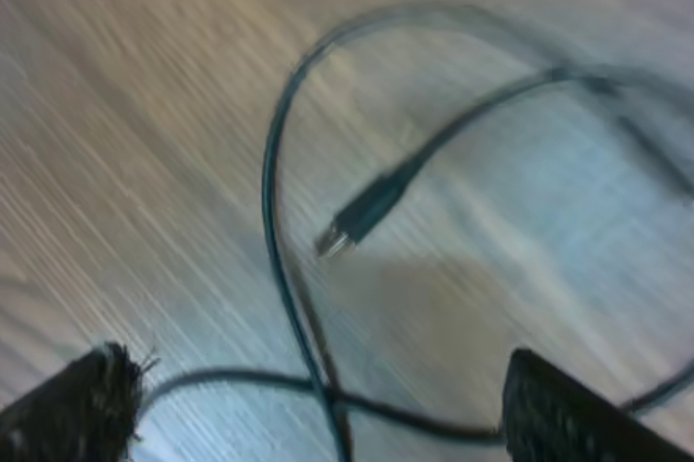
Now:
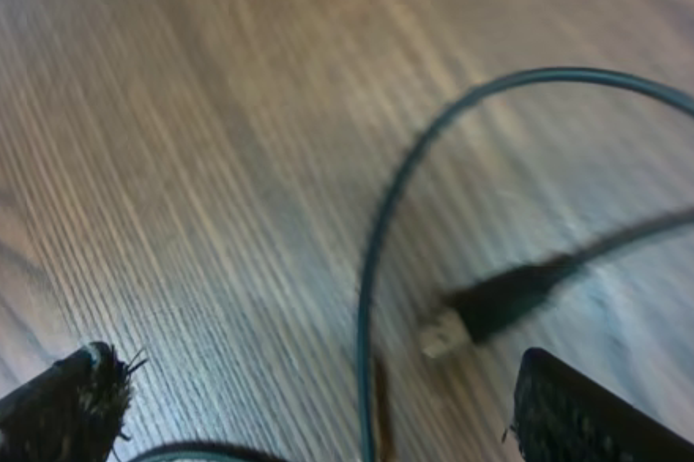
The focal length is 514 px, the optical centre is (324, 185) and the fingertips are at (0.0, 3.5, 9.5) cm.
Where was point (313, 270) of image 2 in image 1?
[231, 221]
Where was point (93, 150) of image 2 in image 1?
[42, 180]
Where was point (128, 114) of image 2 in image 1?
[60, 145]
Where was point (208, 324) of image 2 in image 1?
[169, 287]
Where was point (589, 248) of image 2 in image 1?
[419, 153]
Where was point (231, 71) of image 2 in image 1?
[131, 90]
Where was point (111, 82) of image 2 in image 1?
[40, 124]
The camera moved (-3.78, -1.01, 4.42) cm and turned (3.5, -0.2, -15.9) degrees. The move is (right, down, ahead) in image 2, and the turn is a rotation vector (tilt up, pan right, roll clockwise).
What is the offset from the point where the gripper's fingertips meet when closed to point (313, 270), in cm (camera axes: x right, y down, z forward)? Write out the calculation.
Same point in image 1: (231, 221)
Lens distortion: small
With the camera's turn undone = (231, 221) rotated by (-3.5, 0.2, 15.9) degrees = (222, 225)
Disparity in x = 222 - 313 = -91 px
Pixels from centre = 222 - 324 = -102 px
Depth = (focal length · move right - pixels from centre · move ahead) / disparity = (514 · (-3.78) - (-102) · 4.42) / (-91) = (-1942.92 - (-450.84)) / (-91) = -1492.08 / (-91) = 16.4 cm
Right of the camera = (x - centre x) · depth / focal length = (313 - 324) · 16.4 / 514 = -0.4 cm
Down from the camera = (y - centre y) · depth / focal length = (270 - 185) · 16.4 / 514 = 2.7 cm
Offset = (right, down, depth) - fingertips = (-0.4, 2.7, 16.4) - (0.0, 3.5, 9.5) = (-0.4, -0.8, 6.9) cm
Between the fingers? no
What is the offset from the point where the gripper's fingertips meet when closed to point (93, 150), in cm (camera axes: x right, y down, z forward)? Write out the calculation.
Same point in image 1: (42, 180)
Lens distortion: small
With the camera's turn undone = (42, 180) rotated by (-3.5, 0.2, 15.9) degrees = (53, 135)
Disparity in x = 53 - 93 = -40 px
Pixels from centre = 53 - 324 = -271 px
Depth = (focal length · move right - pixels from centre · move ahead) / disparity = (514 · (-3.78) - (-271) · 4.42) / (-40) = (-1942.92 - (-1197.82)) / (-40) = -745.1 / (-40) = 18.6 cm
Right of the camera = (x - centre x) · depth / focal length = (93 - 324) · 18.6 / 514 = -8.4 cm
Down from the camera = (y - centre y) · depth / focal length = (150 - 185) · 18.6 / 514 = -1.3 cm
Offset = (right, down, depth) - fingertips = (-8.4, -1.3, 18.6) - (0.0, 3.5, 9.5) = (-8.4, -4.8, 9.1) cm
Between the fingers? no
